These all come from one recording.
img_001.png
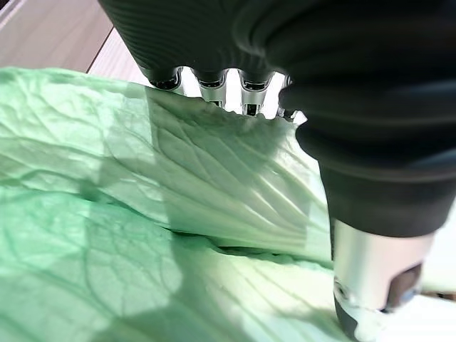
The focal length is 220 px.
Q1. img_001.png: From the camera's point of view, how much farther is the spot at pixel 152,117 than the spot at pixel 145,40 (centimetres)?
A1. 3.3

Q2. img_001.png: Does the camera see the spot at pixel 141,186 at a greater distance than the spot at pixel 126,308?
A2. yes

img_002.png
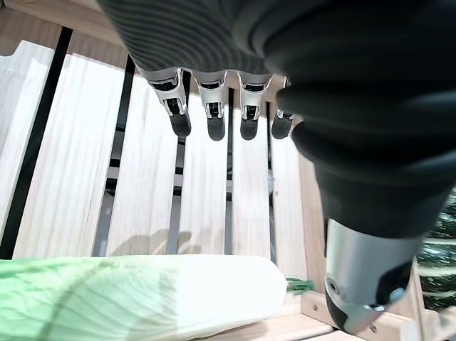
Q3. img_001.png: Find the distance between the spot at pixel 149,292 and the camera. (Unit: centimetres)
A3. 8.6

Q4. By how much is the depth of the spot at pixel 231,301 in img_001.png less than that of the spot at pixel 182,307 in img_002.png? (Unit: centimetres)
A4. 9.2

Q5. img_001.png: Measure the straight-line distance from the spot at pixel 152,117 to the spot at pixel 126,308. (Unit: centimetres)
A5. 8.3

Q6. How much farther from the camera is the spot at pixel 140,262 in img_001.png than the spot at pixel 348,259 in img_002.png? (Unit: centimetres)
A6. 2.7

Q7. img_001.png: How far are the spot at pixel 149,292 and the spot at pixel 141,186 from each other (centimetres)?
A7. 4.5

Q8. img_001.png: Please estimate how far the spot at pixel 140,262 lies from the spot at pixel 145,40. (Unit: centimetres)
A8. 8.3

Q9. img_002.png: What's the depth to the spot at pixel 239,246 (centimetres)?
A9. 31.5

